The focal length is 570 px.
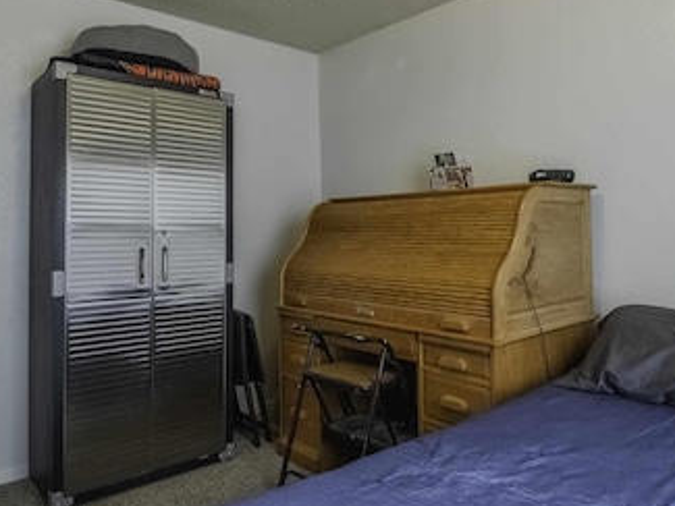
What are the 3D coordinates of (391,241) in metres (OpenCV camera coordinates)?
(0.27, -0.06, 2.68)

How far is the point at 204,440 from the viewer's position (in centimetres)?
308

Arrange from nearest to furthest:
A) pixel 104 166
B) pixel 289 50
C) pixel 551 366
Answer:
pixel 551 366
pixel 104 166
pixel 289 50

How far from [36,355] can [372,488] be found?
2.16 meters

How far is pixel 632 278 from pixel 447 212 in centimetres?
85

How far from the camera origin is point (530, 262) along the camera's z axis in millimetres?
2189

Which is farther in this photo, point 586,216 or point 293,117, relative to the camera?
point 293,117

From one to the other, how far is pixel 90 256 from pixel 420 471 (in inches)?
74.2

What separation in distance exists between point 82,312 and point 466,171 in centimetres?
191

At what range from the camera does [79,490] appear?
107 inches

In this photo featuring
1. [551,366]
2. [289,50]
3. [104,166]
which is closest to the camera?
[551,366]

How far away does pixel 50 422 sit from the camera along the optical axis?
8.94 ft

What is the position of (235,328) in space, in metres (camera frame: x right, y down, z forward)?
(-0.55, 0.42, 3.41)

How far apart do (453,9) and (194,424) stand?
2.59 metres

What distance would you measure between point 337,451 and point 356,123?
6.70ft

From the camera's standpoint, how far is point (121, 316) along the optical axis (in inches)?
110

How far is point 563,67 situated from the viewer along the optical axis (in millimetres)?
2554

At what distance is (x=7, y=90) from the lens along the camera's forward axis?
2.97 meters

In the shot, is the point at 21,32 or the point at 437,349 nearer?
the point at 437,349

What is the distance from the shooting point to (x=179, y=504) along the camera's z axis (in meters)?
2.67

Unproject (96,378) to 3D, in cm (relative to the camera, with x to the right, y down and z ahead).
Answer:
(-105, 55, 275)

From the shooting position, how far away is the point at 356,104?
3.75 m

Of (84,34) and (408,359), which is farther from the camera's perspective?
(84,34)
